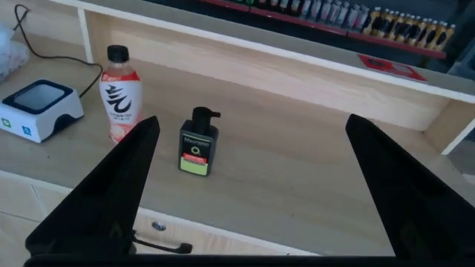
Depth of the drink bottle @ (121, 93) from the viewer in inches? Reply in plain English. It's 14.6in away.
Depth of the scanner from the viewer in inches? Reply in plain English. It's 17.6in away.
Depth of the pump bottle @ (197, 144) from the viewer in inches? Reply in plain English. It's 16.6in away.
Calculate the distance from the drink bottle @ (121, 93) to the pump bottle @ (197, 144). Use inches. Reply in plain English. 5.7in or so.
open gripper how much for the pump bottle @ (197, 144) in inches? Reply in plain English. roughly 2.5in
